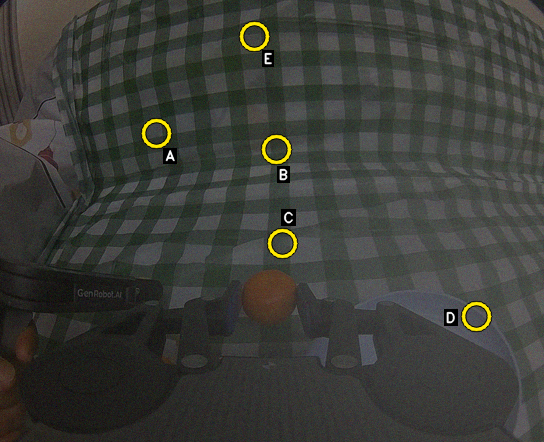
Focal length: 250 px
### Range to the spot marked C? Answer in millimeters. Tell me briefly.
272 mm, roughly.

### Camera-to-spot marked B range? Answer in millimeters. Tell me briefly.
405 mm, roughly.

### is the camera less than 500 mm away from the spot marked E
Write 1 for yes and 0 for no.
1

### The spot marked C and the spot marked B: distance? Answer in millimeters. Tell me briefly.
Somewhere around 196 mm.

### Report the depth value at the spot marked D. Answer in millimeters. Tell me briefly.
The depth is 156 mm.

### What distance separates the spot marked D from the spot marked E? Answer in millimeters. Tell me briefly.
Estimated: 442 mm.

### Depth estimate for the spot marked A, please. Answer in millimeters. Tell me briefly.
Around 388 mm.

